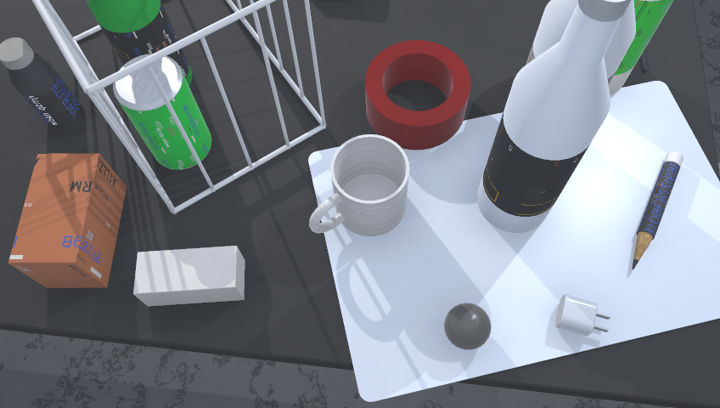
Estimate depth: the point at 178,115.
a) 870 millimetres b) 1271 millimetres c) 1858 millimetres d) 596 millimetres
d) 596 millimetres
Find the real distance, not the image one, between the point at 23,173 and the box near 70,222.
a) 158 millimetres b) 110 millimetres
a) 158 millimetres
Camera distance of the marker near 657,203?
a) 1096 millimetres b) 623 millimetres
b) 623 millimetres
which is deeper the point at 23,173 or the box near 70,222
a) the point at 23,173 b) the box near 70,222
a) the point at 23,173
